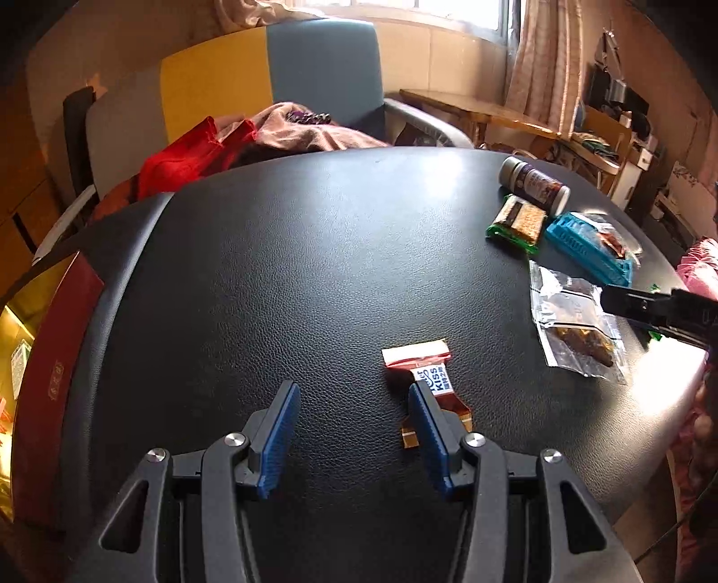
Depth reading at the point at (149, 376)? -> 6.4 inches
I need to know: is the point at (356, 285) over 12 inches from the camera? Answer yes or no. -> No
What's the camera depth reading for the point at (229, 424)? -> 5.7 inches
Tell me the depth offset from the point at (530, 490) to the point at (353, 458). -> 2.9 inches
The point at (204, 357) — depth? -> 6.8 inches
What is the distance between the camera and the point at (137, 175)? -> 21.4 inches
